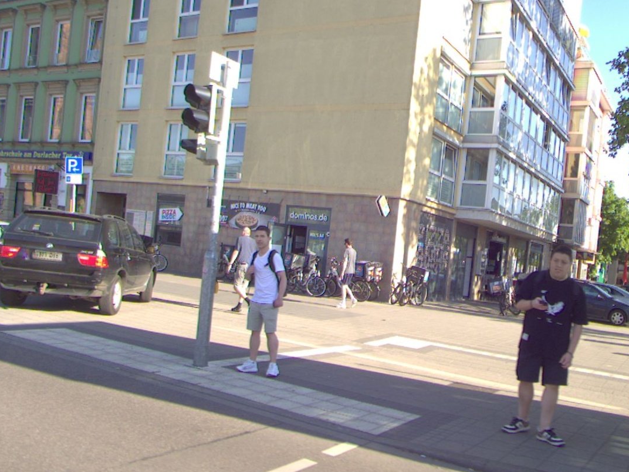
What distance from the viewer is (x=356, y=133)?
19385 millimetres

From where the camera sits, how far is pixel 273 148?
21453 mm

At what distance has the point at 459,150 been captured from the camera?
71.7 ft

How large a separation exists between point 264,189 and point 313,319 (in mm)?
9099

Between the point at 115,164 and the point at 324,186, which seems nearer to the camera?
the point at 324,186

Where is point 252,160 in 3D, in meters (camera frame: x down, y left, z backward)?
(-2.63, 2.15, -21.99)

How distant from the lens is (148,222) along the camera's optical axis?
25.3 m

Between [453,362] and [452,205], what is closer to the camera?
[453,362]

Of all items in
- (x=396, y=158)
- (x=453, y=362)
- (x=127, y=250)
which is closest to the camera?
(x=453, y=362)

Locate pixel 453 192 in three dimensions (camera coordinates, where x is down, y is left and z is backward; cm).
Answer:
(-162, -539, -2186)

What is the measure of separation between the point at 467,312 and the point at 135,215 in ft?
48.3

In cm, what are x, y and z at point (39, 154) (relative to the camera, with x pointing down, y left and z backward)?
(-363, 1262, -2988)

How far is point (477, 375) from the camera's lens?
829 cm

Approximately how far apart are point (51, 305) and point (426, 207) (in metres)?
12.1

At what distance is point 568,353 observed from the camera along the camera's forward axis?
4.79 m

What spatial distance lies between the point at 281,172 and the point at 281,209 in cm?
124

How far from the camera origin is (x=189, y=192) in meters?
24.0

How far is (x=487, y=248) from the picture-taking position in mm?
25446

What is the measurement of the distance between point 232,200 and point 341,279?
8024 mm

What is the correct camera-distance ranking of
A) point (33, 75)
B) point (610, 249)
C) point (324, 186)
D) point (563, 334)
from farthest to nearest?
point (610, 249) → point (33, 75) → point (324, 186) → point (563, 334)

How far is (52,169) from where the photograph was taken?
29.4 m

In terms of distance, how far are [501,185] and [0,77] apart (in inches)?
1013

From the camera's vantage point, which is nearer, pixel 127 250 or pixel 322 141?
pixel 127 250
